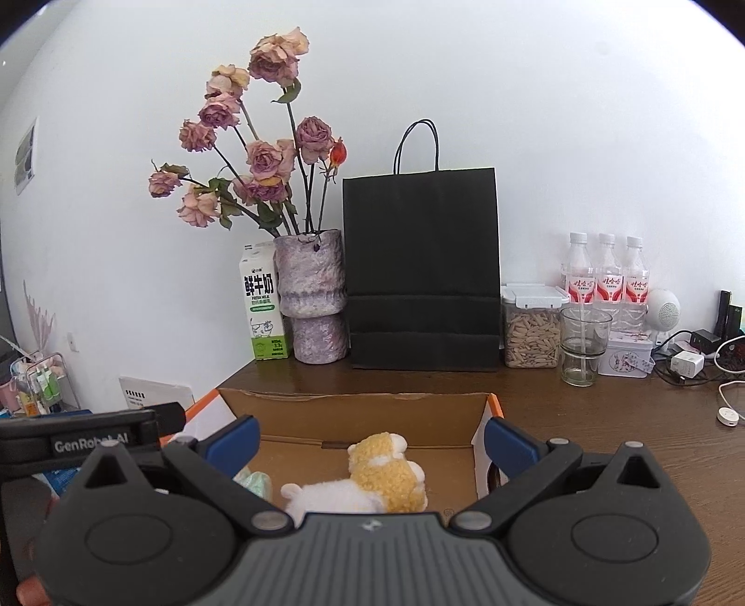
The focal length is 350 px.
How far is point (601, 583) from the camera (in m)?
0.033
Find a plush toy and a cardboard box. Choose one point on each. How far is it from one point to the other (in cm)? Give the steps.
Plush toy: at (378, 449), depth ≈ 29.7 cm
Cardboard box: at (306, 432), depth ≈ 39.8 cm
Gap in the image plane ≈ 8.6 cm
Depth gap = 39.8 − 29.7 = 10.1 cm
Total distance = √(gap in the image plane² + depth gap²) = √(8.6² + 10.1²) = 13.3 cm
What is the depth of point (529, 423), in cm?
39.8
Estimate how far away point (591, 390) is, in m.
0.444
